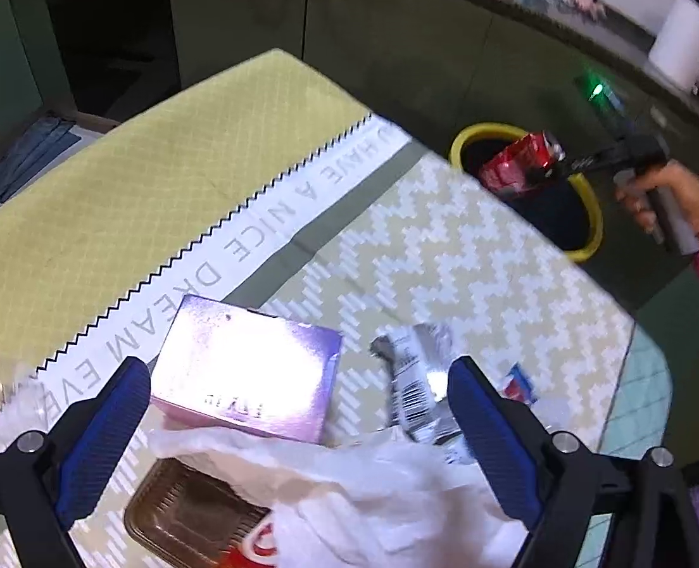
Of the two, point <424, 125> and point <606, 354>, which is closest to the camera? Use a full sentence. When point <424, 125> and point <606, 354> are compared by distance to the camera, the closer is point <606, 354>.
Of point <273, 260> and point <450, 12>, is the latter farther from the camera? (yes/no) Yes.
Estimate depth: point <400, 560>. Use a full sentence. In camera coordinates, point <400, 560> has a depth of 11.5 cm.
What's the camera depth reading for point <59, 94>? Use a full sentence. In camera coordinates, point <59, 94> has a depth of 114.0 cm.
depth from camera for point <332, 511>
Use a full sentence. The range from the camera to point <332, 511> is 11.8 cm.
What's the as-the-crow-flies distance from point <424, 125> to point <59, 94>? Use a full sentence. Measured in 3D, the distance from point <424, 125> to point <59, 94> is 145.3 cm.
